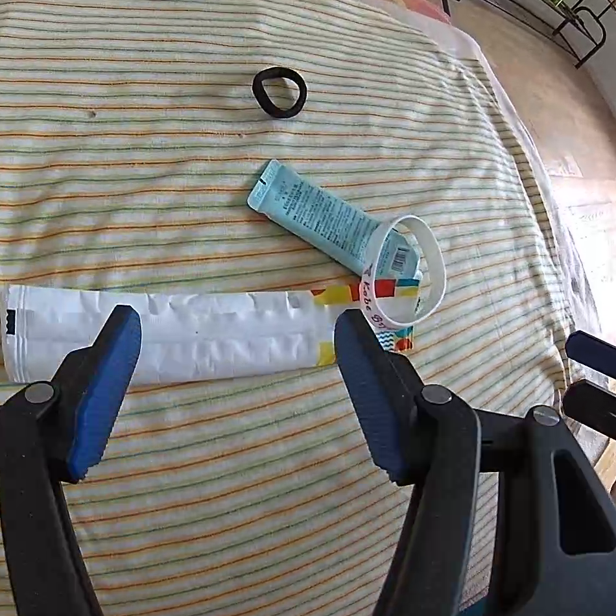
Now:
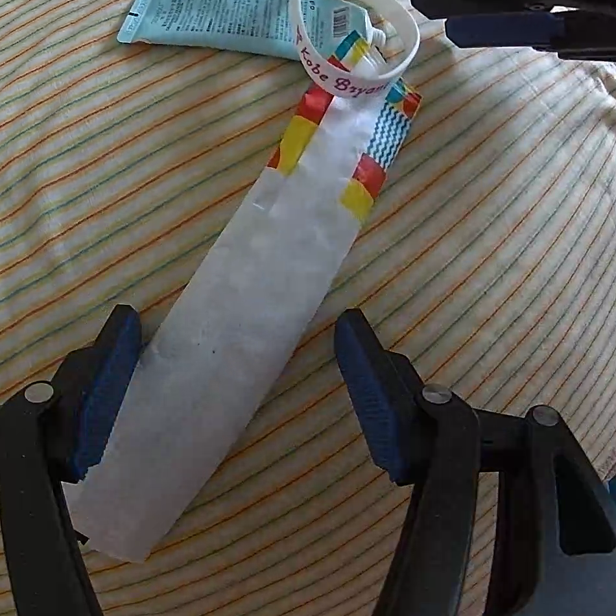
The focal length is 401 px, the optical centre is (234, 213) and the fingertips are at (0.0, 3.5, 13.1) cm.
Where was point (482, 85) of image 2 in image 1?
[465, 324]
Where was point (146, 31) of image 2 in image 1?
[270, 206]
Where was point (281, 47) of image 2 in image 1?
[355, 264]
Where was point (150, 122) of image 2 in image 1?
[253, 285]
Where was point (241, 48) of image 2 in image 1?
[331, 254]
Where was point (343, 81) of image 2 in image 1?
[378, 317]
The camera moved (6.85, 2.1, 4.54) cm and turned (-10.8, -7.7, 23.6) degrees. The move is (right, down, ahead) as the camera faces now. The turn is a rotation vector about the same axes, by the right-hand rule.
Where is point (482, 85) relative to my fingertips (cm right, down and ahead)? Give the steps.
In image 1: (465, 324)
Lens distortion: too large to triangulate
Depth by eye ≈ 15.3 cm
Right of the camera ≈ 11.5 cm
Down from the camera ≈ -5.9 cm
From the fingertips = (right, down, depth) − fingertips = (11.5, -5.9, 15.3) − (0.0, 3.5, 13.1) = (11.5, -9.4, 2.2) cm
Between the fingers? no
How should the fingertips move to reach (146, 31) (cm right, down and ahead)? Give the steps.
In image 1: (270, 206)
Lens distortion: large, but it mostly cancels out here
With the camera's turn undone = (270, 206) rotated by (10.8, 7.7, -23.6) degrees = (304, 104)
Shift in x = 304 − 146 = 158 px
Pixels from centre = 304 − 234 = 70 px
Depth = (focal length × move right − pixels from centre × move ahead) / shift = (401 × 6.85 − 70 × 4.54) / 158 = (2746.85 − 317.8) / 158 = 2429.05 / 158 = 15.4 cm
Right of the camera ≈ -3.7 cm
Down from the camera ≈ -7.7 cm
From the fingertips = (right, down, depth) − fingertips = (-3.7, -7.7, 15.4) − (0.0, 3.5, 13.1) = (-3.7, -11.2, 2.3) cm
Between the fingers? no
